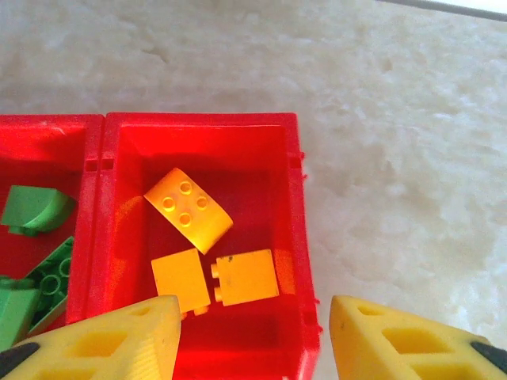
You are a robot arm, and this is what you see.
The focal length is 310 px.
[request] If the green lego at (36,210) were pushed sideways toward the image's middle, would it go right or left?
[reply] Right
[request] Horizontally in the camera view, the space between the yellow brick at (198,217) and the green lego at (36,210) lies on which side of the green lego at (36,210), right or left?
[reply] Right
